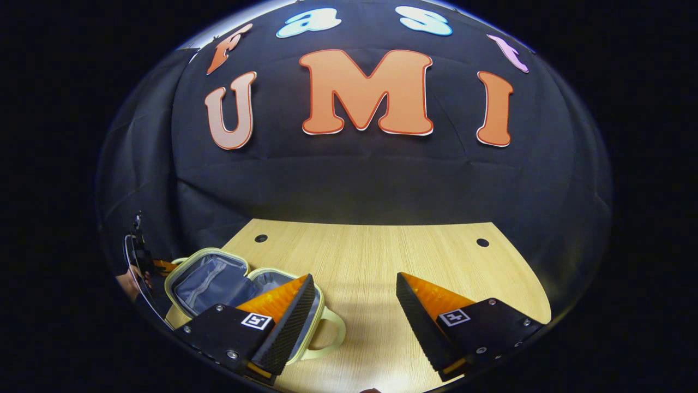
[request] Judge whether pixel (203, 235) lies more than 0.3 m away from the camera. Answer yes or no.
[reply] Yes.
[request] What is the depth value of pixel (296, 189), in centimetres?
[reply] 55.2 cm.
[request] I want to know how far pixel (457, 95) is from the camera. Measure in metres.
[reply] 0.317 m.
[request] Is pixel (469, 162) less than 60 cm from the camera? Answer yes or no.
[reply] Yes.
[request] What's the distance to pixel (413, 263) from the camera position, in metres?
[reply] 0.454 m.
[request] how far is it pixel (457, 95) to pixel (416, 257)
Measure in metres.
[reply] 0.540 m.
